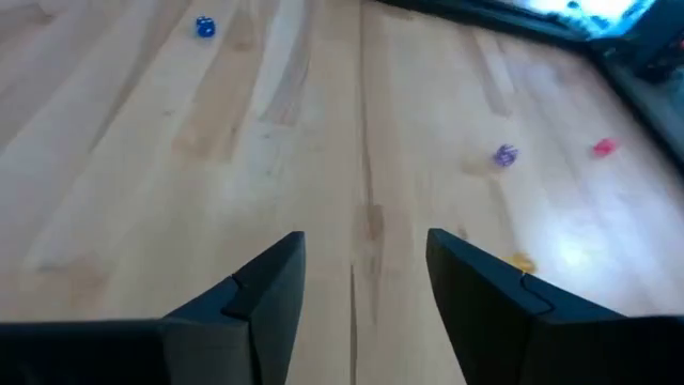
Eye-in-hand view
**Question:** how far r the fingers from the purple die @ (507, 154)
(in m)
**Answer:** 0.257 m

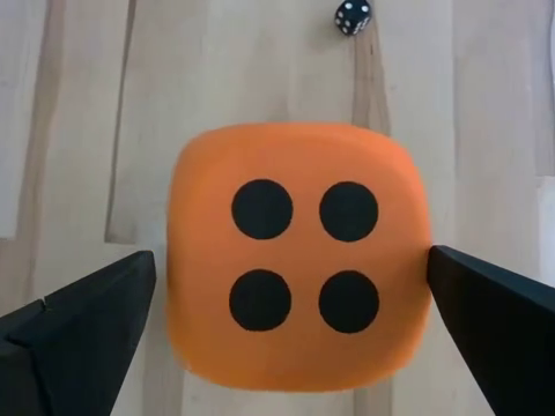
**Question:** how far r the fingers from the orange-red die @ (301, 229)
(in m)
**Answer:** 0.012 m

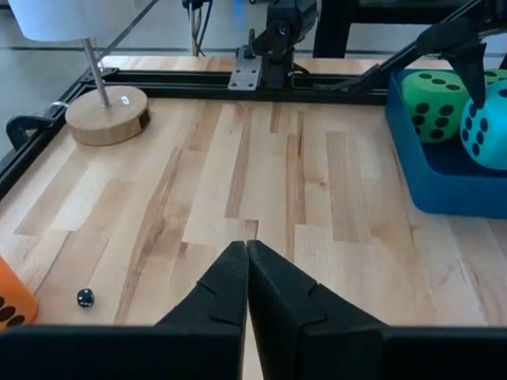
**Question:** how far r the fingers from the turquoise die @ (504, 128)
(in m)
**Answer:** 0.410 m

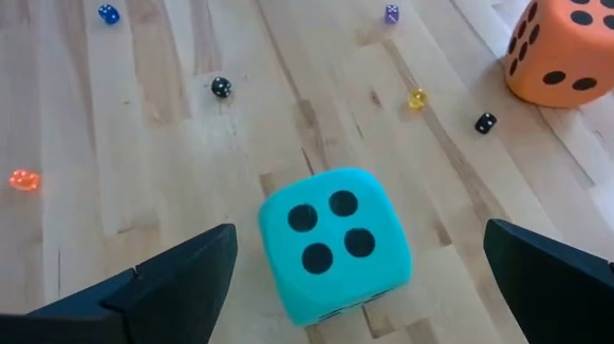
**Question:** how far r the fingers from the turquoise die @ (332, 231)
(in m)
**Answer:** 0.091 m

